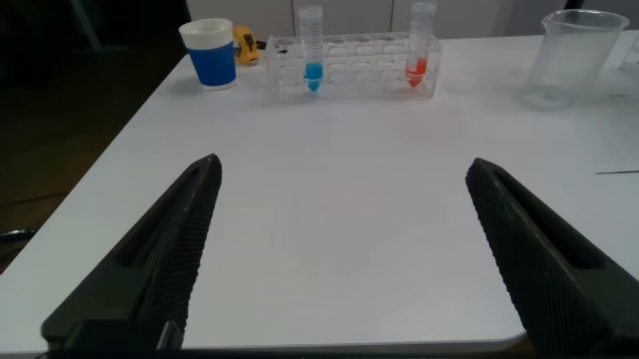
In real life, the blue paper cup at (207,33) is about 10.6 centimetres long.
